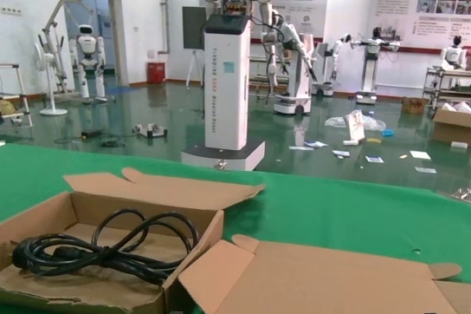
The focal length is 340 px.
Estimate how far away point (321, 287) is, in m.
0.38
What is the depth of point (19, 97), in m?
4.02
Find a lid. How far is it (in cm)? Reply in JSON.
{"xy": [100, 184], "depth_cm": 58.7}
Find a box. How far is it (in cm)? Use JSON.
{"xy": [341, 310], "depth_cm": 33.1}
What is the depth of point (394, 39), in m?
6.33
